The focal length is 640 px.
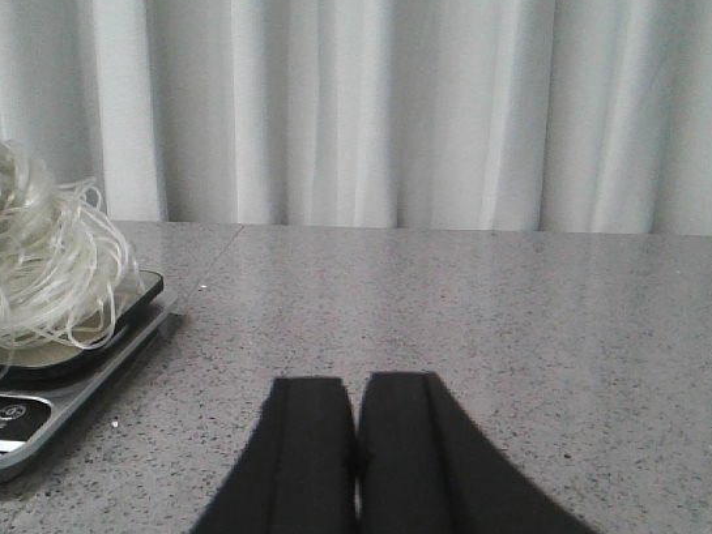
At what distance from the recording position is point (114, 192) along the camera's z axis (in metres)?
0.74

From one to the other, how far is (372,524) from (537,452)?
277 millimetres

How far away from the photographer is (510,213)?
2.373 ft

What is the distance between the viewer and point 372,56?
68.2 cm

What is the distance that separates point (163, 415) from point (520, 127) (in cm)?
50.1

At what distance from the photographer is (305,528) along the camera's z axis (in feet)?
0.24

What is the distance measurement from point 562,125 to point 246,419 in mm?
508

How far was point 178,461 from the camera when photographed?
0.31 m

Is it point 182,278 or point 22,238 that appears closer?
point 22,238

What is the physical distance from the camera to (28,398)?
0.32m

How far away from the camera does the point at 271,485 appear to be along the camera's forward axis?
0.261 feet

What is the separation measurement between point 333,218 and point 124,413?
0.44m

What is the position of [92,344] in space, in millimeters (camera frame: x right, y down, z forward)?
(-143, 42, 348)

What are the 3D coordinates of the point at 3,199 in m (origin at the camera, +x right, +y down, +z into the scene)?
(-0.195, -0.038, 0.354)

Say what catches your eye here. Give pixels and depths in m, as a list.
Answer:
- scale [5, 408]: 0.310 m

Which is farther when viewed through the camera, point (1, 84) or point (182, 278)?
point (1, 84)

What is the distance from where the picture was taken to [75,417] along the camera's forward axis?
327mm

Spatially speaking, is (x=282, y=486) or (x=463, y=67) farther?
(x=463, y=67)
